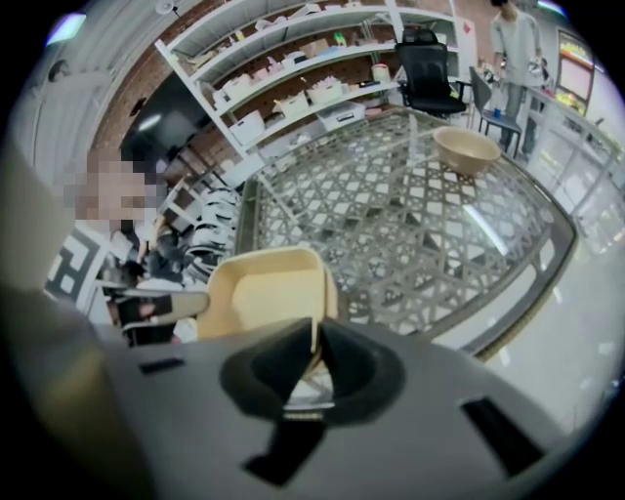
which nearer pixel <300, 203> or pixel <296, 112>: Pixel <300, 203>.
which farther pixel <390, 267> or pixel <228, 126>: Pixel <228, 126>.
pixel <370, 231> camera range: 203 millimetres.
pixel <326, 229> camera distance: 234 millimetres.
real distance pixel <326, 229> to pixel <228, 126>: 2142 millimetres.
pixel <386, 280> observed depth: 163 millimetres.
